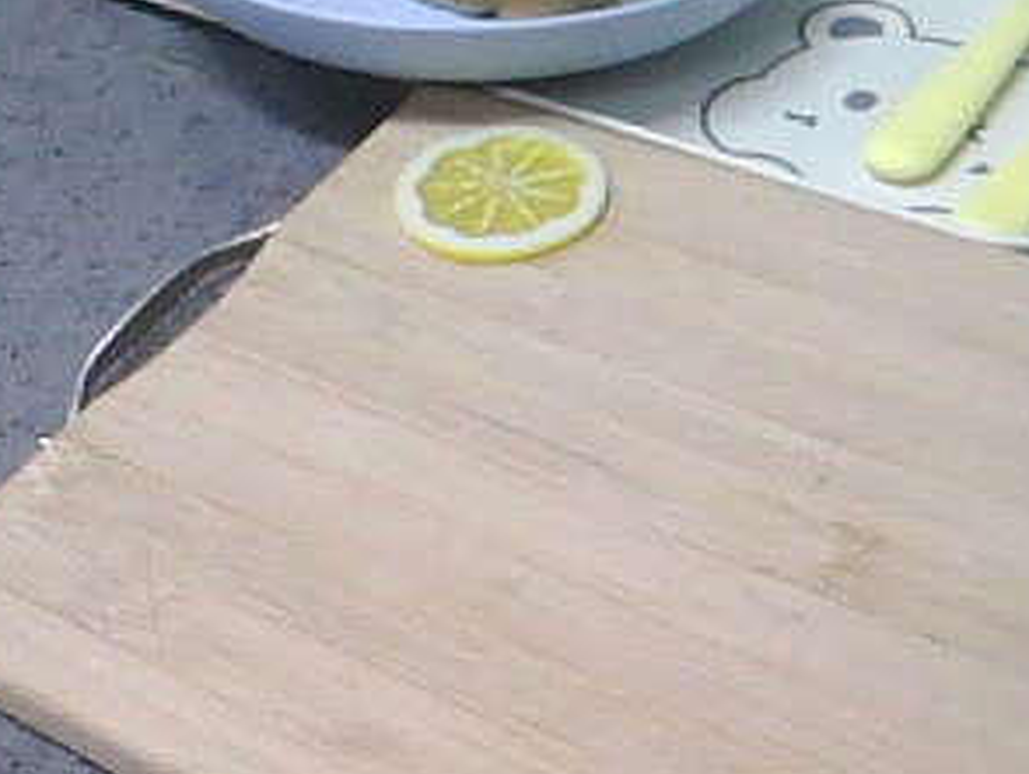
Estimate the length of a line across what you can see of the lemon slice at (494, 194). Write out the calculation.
Real size: about 5.8 cm
Opposite edges: (397, 194), (607, 194)
Size in pixels = 607 - 397 = 210 px
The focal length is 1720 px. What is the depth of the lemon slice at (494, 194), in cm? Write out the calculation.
Distance from the camera = focal length * real size / size in pixels = 1720 * 5.8 / 210 = 47.5 cm
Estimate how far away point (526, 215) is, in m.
0.47
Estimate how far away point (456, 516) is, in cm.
40.2
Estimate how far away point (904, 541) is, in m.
0.39
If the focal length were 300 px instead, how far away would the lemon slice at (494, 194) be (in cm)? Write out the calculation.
Distance from the camera = focal length * real size / size in pixels = 300 * 5.8 / 210 = 8.3 cm
